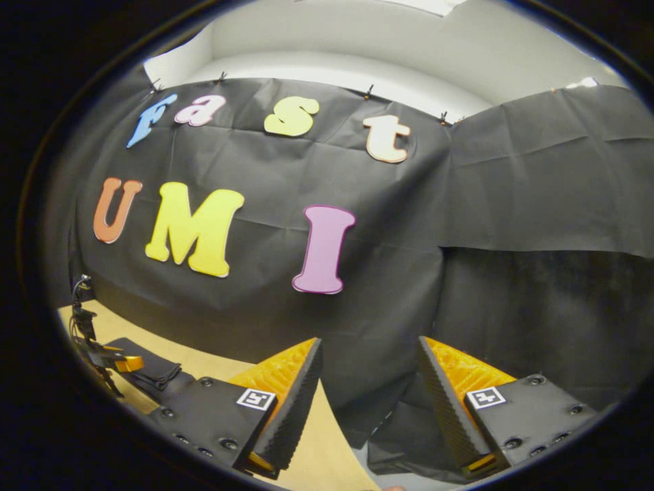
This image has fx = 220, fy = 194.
- Find the depth of the spot at pixel 408,263.
- Its depth is about 77.7cm.
- Which is the more faraway one, the spot at pixel 365,350 or the black cloth wall located at 545,205?
- The farther one is the spot at pixel 365,350.
- What's the z-distance of the spot at pixel 275,303 from the camera?
- Around 70.2cm.
- From this vantage point, how far off is the spot at pixel 360,248?
- 75.1cm.
